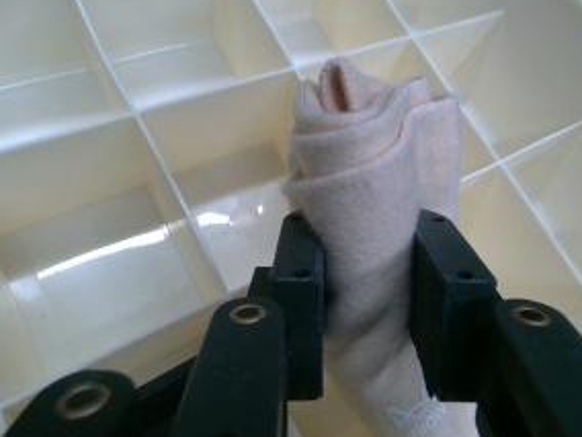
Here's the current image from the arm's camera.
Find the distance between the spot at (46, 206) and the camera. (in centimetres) 15.9
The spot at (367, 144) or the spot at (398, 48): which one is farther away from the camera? spot at (398, 48)
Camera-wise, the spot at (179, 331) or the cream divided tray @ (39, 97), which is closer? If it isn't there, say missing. spot at (179, 331)
